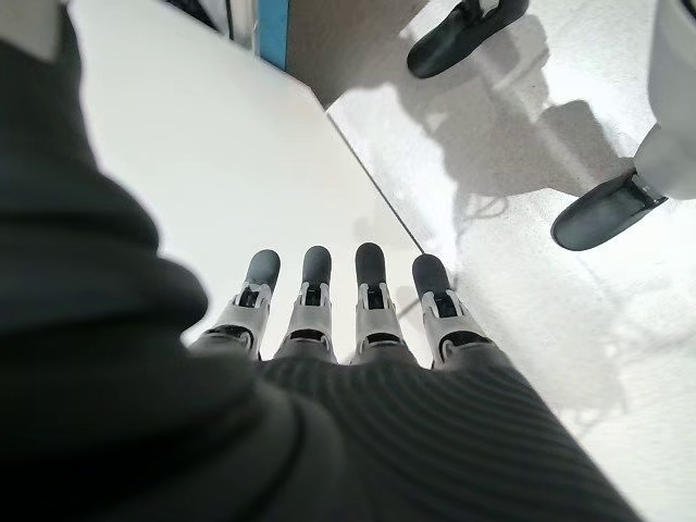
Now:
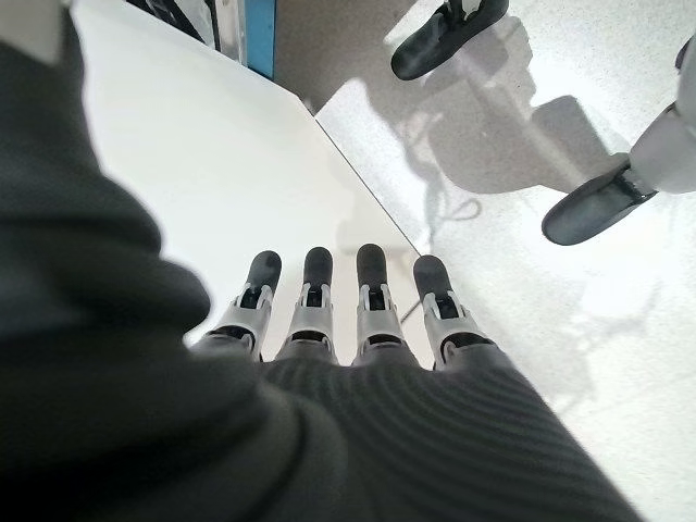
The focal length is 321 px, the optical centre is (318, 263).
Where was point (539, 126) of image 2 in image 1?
[552, 128]
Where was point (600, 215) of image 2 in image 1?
[611, 220]
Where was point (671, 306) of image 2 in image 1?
[681, 316]
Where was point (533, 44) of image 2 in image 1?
[551, 43]
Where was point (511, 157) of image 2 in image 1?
[523, 157]
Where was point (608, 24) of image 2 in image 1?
[627, 25]
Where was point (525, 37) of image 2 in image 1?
[543, 36]
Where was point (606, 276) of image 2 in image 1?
[615, 283]
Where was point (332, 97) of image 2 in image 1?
[345, 91]
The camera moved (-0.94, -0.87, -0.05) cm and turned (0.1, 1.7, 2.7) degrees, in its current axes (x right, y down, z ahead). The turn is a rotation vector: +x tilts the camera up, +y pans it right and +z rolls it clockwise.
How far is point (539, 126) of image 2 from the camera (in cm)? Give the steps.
Match in image 1: (552, 128)
Lens distortion: small
Without the rotation = (552, 128) rotated by (-0.1, -1.7, -2.7) degrees = (531, 121)
Disparity in x = 531 − 539 = -8 px, too small to triangulate
Estimated depth ≈ 44.3 cm
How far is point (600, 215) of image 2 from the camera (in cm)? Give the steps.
Match in image 1: (611, 220)
Lens distortion: small
Without the rotation = (611, 220) rotated by (-0.1, -1.7, -2.7) degrees = (592, 209)
Disparity in x = 592 − 600 = -8 px, too small to triangulate
Estimated depth ≈ 38.8 cm
